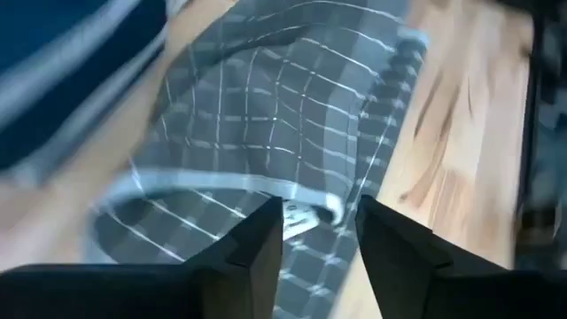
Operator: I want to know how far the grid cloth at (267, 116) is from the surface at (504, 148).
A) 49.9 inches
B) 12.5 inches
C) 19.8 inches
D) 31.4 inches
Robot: B
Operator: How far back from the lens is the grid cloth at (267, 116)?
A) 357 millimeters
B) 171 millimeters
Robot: A
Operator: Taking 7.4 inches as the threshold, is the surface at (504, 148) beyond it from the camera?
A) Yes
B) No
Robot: A
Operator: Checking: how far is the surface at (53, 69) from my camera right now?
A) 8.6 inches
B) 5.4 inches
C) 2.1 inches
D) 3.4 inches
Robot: A
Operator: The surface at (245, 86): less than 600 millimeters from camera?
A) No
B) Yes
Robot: B
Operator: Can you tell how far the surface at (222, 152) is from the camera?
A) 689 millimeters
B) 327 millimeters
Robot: B
